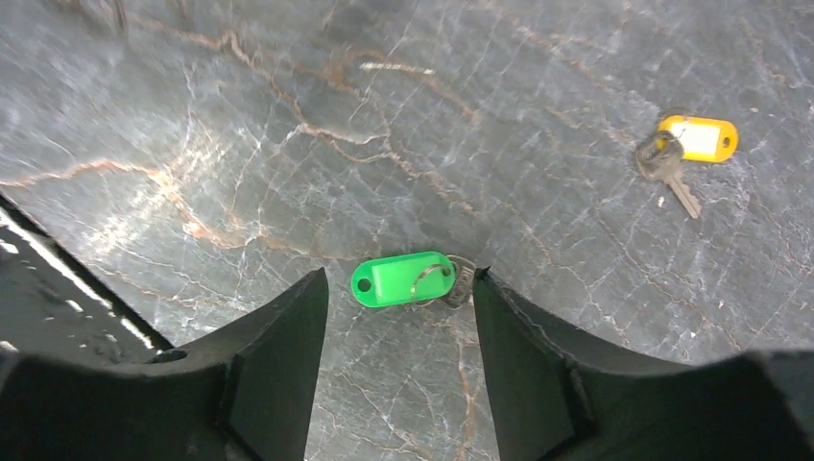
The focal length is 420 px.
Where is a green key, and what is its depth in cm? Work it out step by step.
Position in the image: (402, 279)
Opposite edges: (350, 287), (453, 270)
Apparent size = sqrt((453 - 350)^2 + (287 - 270)^2) = 104 px
True size: about 4.8 cm
Distance = focal length * true size / apparent size = 420 * 4.8 / 104 = 19.4 cm
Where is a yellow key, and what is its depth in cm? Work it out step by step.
Position in the image: (707, 134)
Opposite edges: (694, 159), (699, 117)
Apparent size = sqrt((699 - 694)^2 + (159 - 117)^2) = 42 px
True size: about 2.2 cm
Distance = focal length * true size / apparent size = 420 * 2.2 / 42 = 22.0 cm
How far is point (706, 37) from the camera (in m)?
0.216
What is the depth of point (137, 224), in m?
0.177
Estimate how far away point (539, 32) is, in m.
0.200
